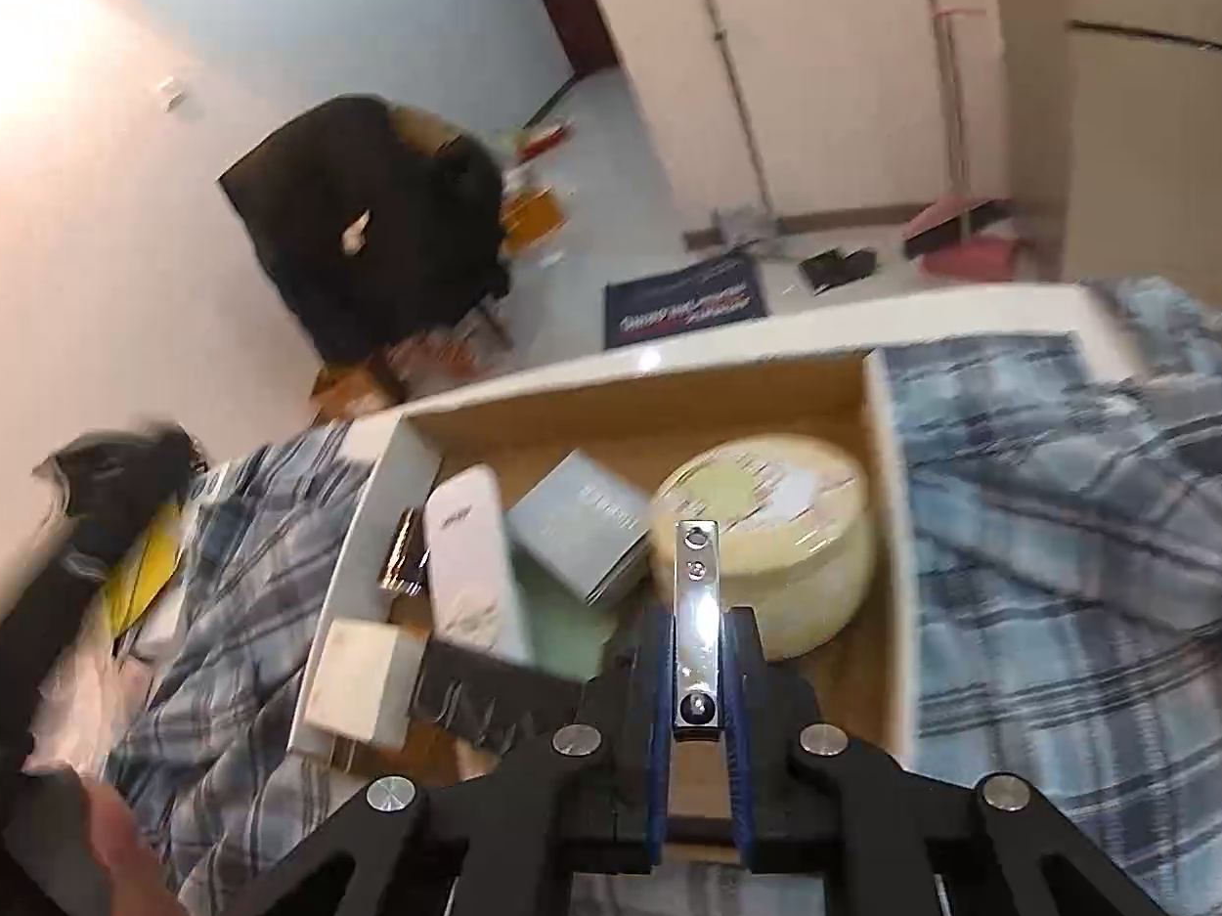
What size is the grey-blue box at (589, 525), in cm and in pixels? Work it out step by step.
Actual span ≈ 4.8 cm
Opposite edges: (548, 572), (628, 483)
Apparent span = sqrt((628 - 548)^2 + (572 - 483)^2) = 120 px
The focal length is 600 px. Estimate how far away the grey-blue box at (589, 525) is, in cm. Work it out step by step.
Depth = focal length * actual span / apparent span = 600 * 4.8 / 120 = 24.0 cm
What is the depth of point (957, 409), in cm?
24.5
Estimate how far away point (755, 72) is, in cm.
122.1
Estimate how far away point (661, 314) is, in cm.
154.9
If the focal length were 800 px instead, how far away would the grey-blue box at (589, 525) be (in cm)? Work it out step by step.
Depth = focal length * actual span / apparent span = 800 * 4.8 / 120 = 32.0 cm
